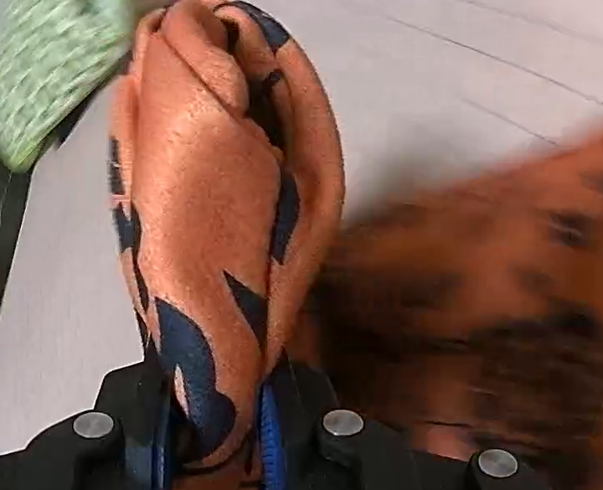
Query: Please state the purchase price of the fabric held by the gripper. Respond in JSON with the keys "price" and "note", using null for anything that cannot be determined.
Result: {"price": null, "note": "The purchase price cannot be determined from the photo."}
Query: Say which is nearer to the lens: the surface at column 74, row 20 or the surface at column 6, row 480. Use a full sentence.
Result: Out of the surface at column 74, row 20 and the surface at column 6, row 480, closest to the camera is the surface at column 6, row 480.
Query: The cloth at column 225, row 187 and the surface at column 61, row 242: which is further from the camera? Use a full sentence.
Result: Comparing the cloth at column 225, row 187 with the surface at column 61, row 242, the object at greater depth is the surface at column 61, row 242.
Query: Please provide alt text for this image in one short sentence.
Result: A black gripper holds a folded piece of orange fabric with a dark pattern above a pale surface.
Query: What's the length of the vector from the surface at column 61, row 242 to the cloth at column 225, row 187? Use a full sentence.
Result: The segment joining the surface at column 61, row 242 and the cloth at column 225, row 187 has a length of 0.80 meters.
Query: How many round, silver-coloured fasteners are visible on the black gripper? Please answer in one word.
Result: Three
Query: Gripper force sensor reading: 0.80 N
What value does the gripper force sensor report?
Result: It reports 0.80 N.
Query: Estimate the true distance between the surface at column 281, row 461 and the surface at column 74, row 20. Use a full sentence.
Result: distance from the surface at column 281, row 461 to the surface at column 74, row 20 is roughly 0.79 meters
